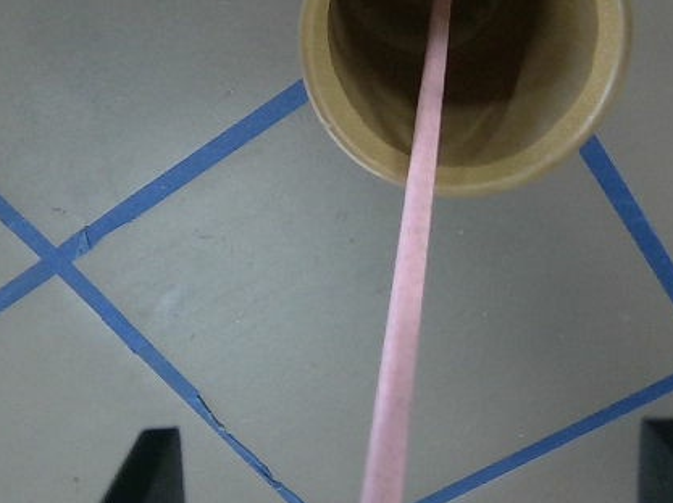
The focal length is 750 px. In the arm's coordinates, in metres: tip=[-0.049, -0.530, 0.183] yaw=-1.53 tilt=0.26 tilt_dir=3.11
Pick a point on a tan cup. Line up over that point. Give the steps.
Tan cup: pixel (538, 13)
Going straight down, the gripper lands at: (405, 437)
Gap right in the image ≈ 0.050 m
Gap up in the image ≈ 0.068 m
Image right, in the arm's axes = (cos(yaw), sin(yaw)) = (cos(-1.53), sin(-1.53)) = (0.041, -0.999)
Image up, in the arm's axes = (-sin(yaw), cos(yaw)) = (0.999, 0.041)
Move = gap right × image right + gap up × image up = 0.050 × (0.041, -0.999) + 0.068 × (0.999, 0.041) = (0.070, -0.047) m
Goal = tip + move = (-0.049, -0.530) + (0.070, -0.047) = (0.021, -0.577) m
Length of the move = √(0.070² + (-0.047)²) = 0.084 m
Lined up already (within 0.02 m)? 0.084 ≥ 0.02, so no
